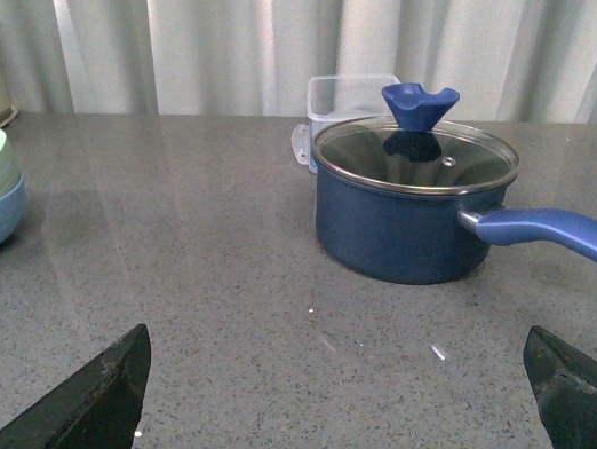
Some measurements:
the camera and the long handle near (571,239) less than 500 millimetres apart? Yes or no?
Yes.
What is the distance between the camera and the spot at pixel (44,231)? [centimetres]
44.3 centimetres.
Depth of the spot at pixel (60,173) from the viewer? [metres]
About 0.569 metres.
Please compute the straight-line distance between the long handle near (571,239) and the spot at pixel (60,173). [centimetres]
I get 55.6 centimetres.
